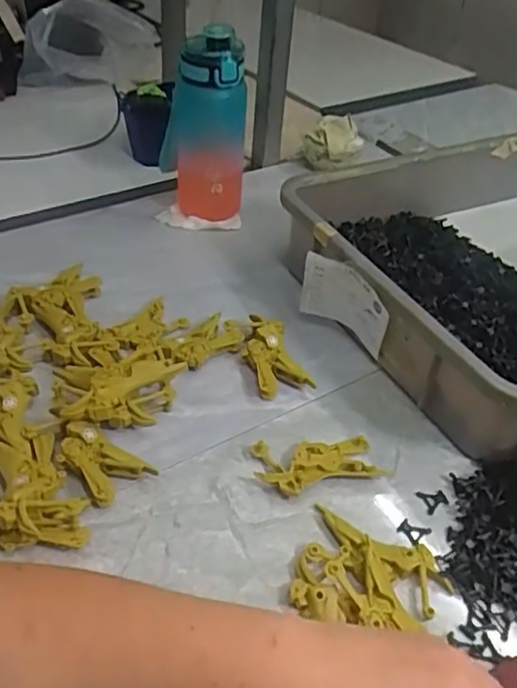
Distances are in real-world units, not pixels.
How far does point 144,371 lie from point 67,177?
23.49 inches

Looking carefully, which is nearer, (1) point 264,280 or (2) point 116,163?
(1) point 264,280

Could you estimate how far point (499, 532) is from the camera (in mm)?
458

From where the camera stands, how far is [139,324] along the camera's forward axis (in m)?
0.616

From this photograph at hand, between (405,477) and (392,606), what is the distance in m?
0.118

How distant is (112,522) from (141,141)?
64.5 centimetres

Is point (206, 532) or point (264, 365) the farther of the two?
point (264, 365)

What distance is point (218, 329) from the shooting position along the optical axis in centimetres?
61.1

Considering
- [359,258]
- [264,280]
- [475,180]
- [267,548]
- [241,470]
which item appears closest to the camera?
[267,548]

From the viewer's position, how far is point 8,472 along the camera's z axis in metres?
0.464

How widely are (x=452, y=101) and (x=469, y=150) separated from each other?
1.434 ft

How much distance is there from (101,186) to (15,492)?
621 millimetres

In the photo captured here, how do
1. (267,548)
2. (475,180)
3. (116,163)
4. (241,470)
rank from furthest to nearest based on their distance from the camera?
(116,163), (475,180), (241,470), (267,548)

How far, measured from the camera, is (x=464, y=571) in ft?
1.445

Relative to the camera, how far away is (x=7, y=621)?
32.0 cm

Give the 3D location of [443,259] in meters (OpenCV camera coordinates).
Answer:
(0.204, -0.094, 0.696)

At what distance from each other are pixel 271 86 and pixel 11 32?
2.349ft

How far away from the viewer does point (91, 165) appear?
93.0 cm

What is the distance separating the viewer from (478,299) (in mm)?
660

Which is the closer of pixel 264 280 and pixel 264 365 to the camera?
pixel 264 365

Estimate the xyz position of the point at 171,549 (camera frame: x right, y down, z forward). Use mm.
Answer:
(-63, 148, 449)

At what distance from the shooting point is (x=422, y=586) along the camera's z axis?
17.07 inches

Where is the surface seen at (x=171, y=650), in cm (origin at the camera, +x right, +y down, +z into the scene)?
(-4.3, 15.3, 30.9)
